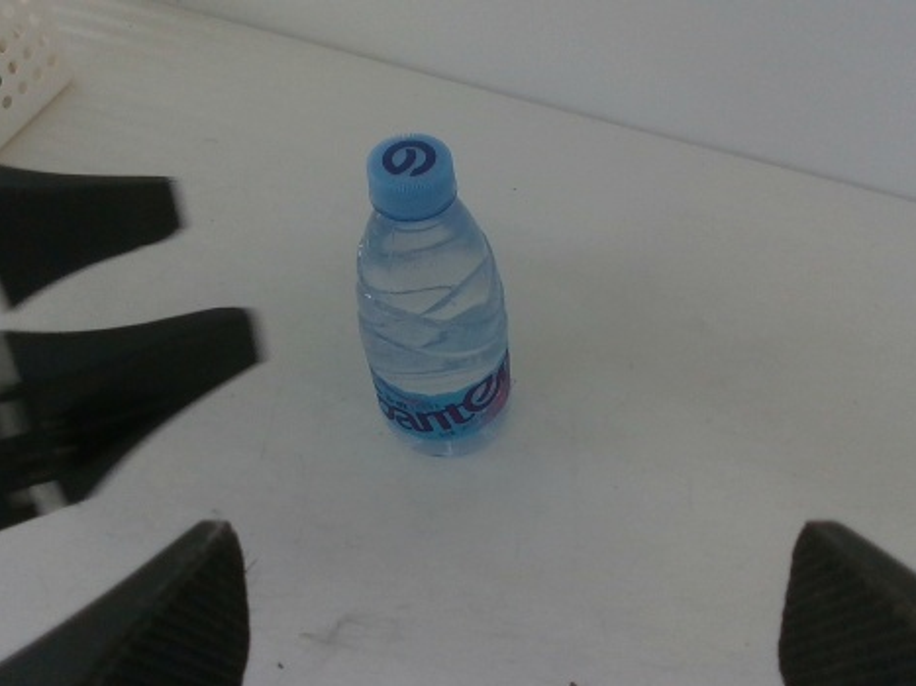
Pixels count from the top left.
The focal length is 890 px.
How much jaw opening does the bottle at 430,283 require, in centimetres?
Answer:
about 5.8 cm
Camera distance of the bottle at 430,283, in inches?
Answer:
about 13.2 in
